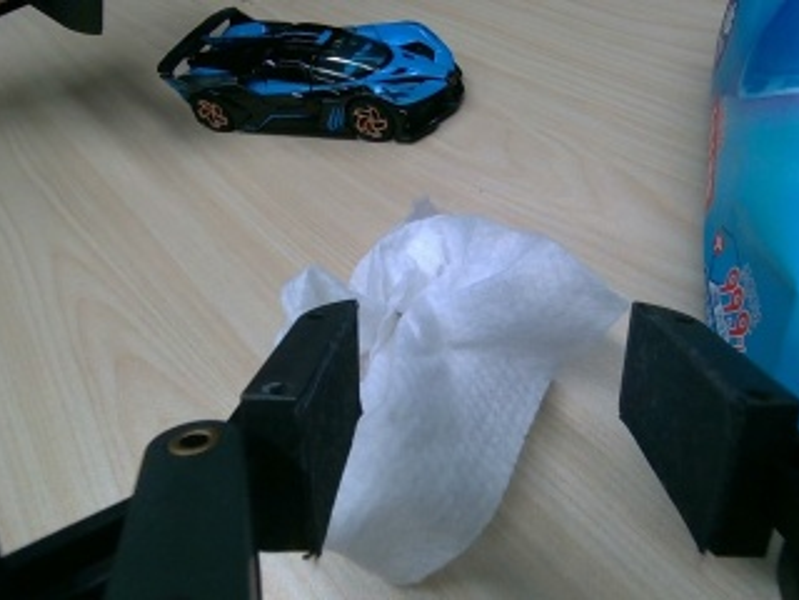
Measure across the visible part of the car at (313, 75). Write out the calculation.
Actual span ≈ 15.7 cm
Edge pixels: (158, 65), (462, 85)
Span in pixels = sqrt((462 - 158)^2 + (85 - 65)^2) = 305 px
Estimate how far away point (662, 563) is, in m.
0.129
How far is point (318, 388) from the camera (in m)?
0.073
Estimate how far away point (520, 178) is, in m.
0.224
